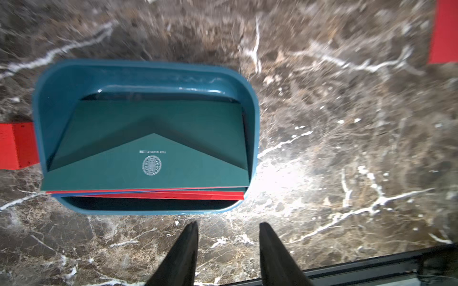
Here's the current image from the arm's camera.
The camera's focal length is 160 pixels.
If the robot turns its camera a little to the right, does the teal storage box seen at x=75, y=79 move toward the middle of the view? no
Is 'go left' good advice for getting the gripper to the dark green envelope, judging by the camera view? yes
